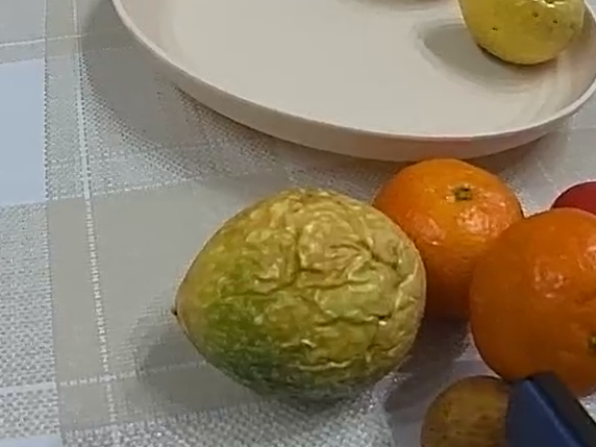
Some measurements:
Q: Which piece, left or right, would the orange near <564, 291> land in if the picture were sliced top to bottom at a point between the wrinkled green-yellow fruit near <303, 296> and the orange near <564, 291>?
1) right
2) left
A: 1)
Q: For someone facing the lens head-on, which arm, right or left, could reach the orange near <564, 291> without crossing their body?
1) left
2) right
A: 1)
